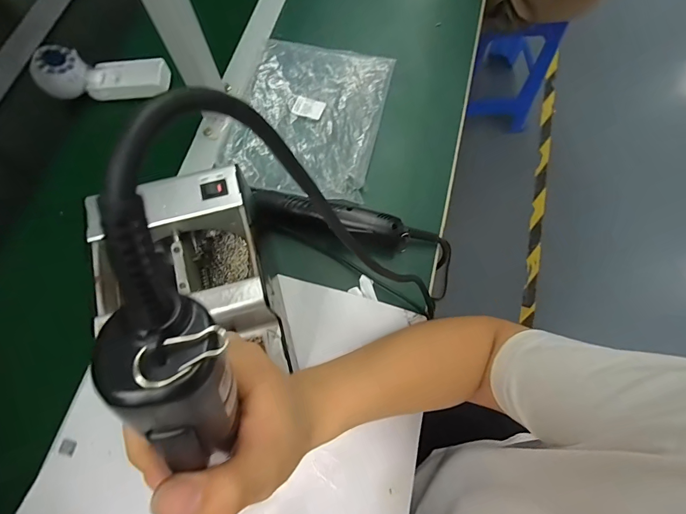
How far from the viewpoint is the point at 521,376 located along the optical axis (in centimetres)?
29.4

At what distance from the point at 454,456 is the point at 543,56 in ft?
4.315

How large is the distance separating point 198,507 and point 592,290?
219.8 centimetres

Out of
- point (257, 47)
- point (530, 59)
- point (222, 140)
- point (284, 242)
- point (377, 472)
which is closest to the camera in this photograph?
point (377, 472)

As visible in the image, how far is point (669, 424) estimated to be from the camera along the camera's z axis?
0.696 ft

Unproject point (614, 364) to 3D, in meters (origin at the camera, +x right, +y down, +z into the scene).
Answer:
(0.180, 0.072, 0.255)

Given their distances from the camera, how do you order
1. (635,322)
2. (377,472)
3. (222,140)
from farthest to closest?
1. (635,322)
2. (222,140)
3. (377,472)

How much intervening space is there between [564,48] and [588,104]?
0.862ft

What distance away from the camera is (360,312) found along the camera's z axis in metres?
0.395

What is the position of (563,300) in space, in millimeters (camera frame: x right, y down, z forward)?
(1162, 230, 2011)

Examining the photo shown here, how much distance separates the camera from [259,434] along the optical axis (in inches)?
6.98

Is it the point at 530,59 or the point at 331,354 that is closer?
the point at 331,354

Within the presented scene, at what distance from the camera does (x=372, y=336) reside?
38.8cm

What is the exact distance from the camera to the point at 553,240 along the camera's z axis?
1966 millimetres

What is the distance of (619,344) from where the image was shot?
188.3 centimetres

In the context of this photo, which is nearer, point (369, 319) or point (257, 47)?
point (369, 319)

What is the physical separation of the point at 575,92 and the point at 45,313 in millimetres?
2041

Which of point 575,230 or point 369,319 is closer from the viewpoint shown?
point 369,319

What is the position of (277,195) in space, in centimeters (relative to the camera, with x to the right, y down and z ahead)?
(-7.6, -7.0, 41.8)

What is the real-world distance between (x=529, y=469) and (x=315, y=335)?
0.209m

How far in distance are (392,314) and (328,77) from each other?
337 millimetres

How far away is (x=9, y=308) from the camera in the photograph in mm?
446

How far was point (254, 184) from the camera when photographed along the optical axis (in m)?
0.450
